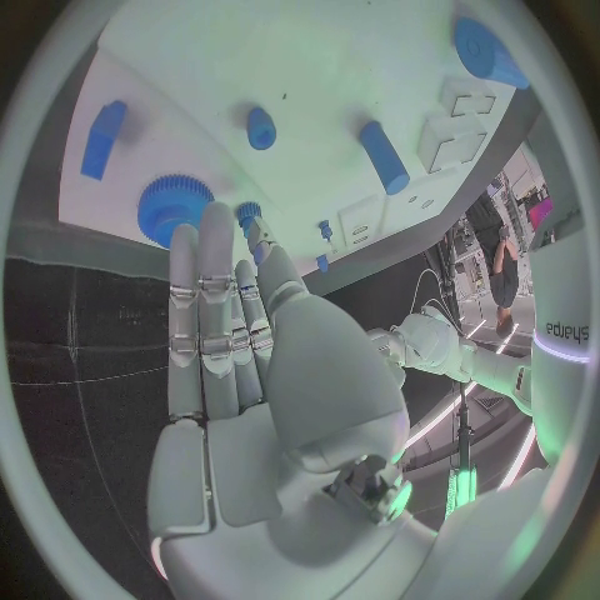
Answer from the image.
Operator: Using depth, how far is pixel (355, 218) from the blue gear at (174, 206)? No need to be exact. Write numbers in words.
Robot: one hundred ninety-seven millimetres
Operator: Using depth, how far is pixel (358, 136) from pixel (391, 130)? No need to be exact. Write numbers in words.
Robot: thirty-seven millimetres
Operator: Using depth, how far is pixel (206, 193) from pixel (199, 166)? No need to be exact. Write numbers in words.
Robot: eighteen millimetres
